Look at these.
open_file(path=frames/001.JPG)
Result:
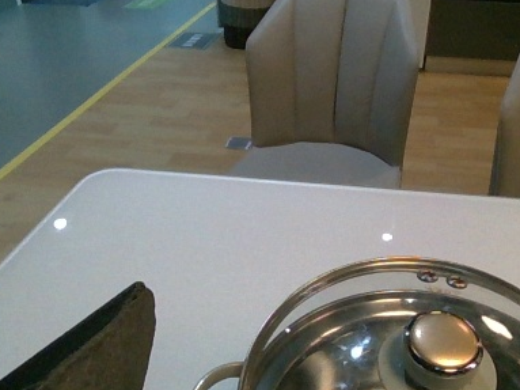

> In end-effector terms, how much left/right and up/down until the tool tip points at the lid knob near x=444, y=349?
In the plane at right angles to the fingers, the tool must move to align with the lid knob near x=444, y=349 by 57 mm to the right and 157 mm down.
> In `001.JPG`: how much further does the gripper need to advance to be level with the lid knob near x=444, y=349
Looking down the gripper's axis, the fingertips are behind the lid knob near x=444, y=349 by 140 mm.
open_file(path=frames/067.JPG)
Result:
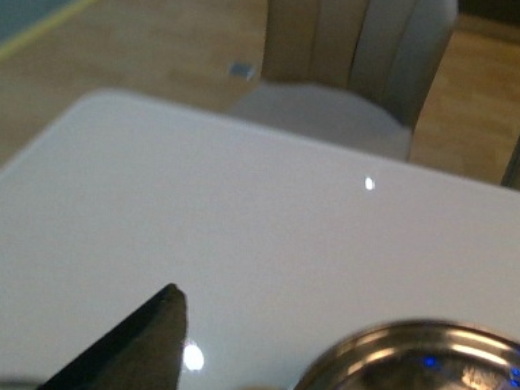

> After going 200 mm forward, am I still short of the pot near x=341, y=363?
No
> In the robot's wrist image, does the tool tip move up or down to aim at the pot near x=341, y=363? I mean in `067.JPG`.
In the wrist camera frame, the gripper points at the pot near x=341, y=363 by going down.
